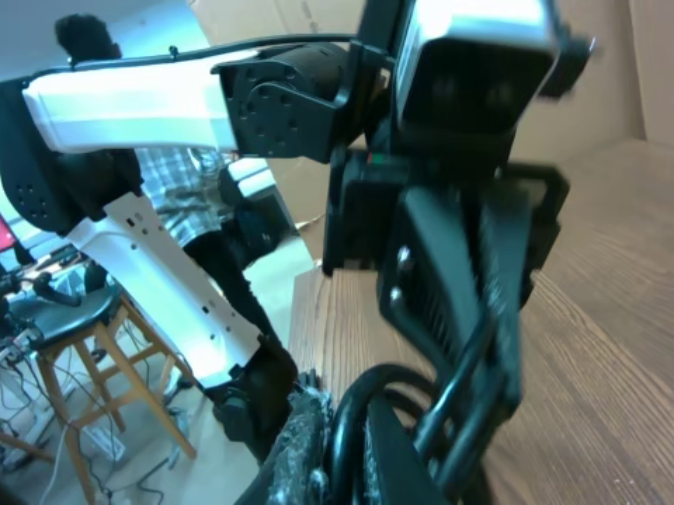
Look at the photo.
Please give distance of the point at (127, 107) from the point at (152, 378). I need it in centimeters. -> 259.5 cm
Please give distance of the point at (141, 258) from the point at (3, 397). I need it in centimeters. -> 352.6 cm
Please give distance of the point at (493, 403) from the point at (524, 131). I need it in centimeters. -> 98.2 cm
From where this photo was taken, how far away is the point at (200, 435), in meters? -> 2.199 m
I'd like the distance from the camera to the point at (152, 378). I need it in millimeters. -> 2614 mm
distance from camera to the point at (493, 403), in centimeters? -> 12.7 cm
